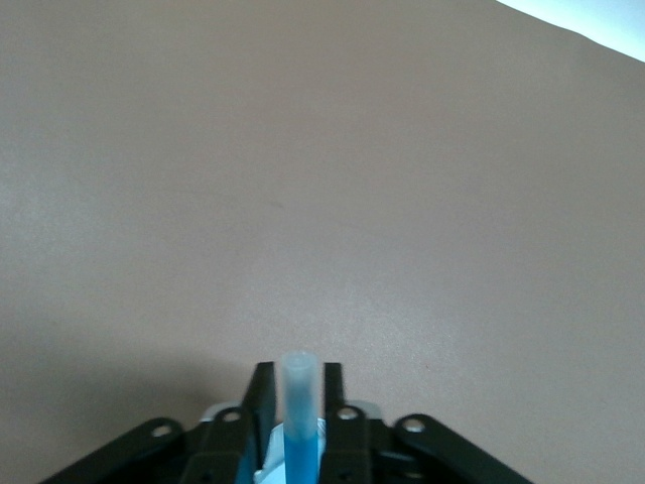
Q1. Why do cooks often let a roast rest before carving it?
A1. Resting helps the meat hold on to more of its juices when it's sliced.

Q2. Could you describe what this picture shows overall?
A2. A black gripper with visible screws reaches in from the bottom, with a slim blue object that has a pale, translucent end between its fingers. Behind it is a plain greyish-beige surface, with a bright bluish-white patch in the top right corner.

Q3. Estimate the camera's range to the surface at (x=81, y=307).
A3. 26.8 centimetres

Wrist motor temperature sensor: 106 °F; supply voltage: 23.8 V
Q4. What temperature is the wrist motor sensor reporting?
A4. The wrist motor sensor is reporting 106 °F.

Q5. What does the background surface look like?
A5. It's a plain, smooth, greyish-beige surface with a slight sheen.

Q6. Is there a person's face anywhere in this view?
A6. No, there's no face in view.

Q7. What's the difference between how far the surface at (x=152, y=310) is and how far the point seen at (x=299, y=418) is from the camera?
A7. 13.1 centimetres

